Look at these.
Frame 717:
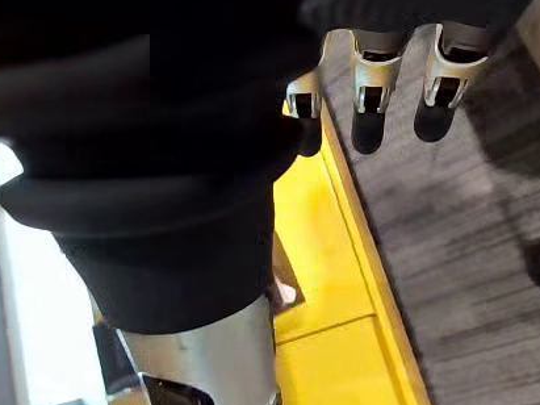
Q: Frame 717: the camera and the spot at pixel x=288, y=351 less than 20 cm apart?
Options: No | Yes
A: No
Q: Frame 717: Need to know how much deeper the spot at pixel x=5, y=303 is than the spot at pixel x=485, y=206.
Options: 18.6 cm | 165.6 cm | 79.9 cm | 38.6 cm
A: 38.6 cm
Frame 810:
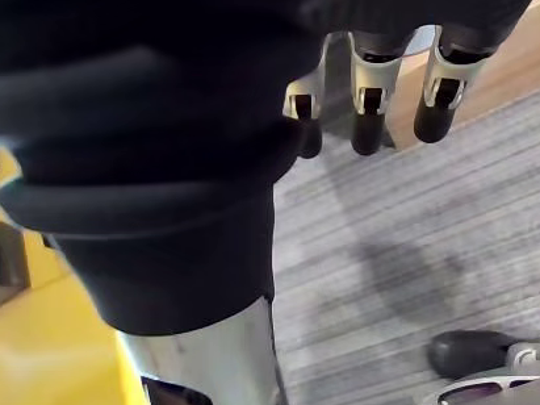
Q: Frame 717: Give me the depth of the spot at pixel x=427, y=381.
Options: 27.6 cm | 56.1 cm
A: 56.1 cm
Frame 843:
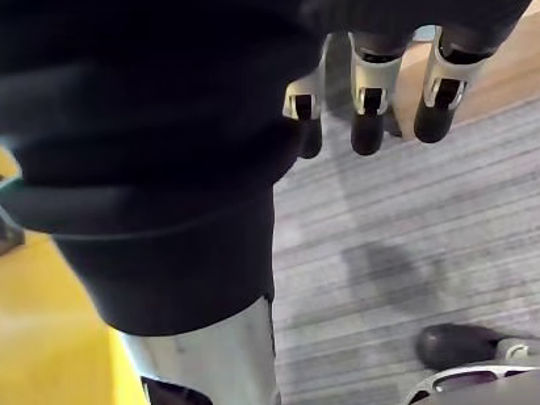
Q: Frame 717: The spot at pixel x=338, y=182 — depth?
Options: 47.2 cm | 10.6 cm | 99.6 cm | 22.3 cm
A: 47.2 cm
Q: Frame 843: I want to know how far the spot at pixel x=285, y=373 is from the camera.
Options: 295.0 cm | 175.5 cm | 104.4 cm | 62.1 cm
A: 62.1 cm
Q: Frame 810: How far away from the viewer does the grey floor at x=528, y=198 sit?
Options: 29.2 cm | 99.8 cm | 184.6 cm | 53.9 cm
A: 53.9 cm
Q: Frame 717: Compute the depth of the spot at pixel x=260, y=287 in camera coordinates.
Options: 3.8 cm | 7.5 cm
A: 7.5 cm
